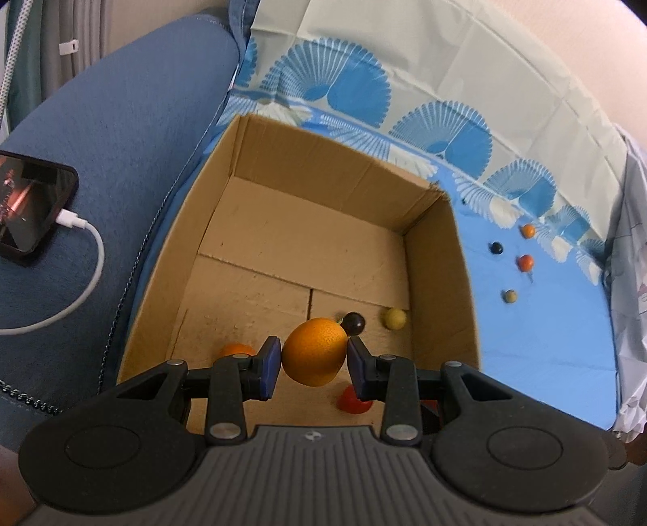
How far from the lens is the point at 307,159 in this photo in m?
0.34

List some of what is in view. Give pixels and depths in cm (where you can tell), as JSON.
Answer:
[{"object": "phone", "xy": [28, 211]}, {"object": "open cardboard box", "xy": [316, 162], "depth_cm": 34.7}]

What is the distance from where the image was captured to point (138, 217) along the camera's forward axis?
23.6 cm

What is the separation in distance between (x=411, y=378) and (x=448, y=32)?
25.20 inches

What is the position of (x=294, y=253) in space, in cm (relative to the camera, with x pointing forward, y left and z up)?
(35.0, 2.4, 2.0)

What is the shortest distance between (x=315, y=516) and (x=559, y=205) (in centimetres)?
101.1

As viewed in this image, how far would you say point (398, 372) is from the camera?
0.09 meters

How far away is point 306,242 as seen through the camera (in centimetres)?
36.5

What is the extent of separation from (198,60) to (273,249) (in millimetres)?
301

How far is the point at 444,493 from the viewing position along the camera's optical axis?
1.55 inches

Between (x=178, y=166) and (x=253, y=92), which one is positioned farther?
(x=253, y=92)

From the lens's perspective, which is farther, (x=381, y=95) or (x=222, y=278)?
(x=381, y=95)

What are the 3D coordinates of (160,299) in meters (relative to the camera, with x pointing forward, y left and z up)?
(0.202, 0.115, -0.021)

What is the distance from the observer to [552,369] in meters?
0.44

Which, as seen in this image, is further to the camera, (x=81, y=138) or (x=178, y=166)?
(x=178, y=166)

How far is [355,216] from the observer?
415mm

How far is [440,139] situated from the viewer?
23.20 inches

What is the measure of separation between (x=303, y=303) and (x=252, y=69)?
0.45 meters
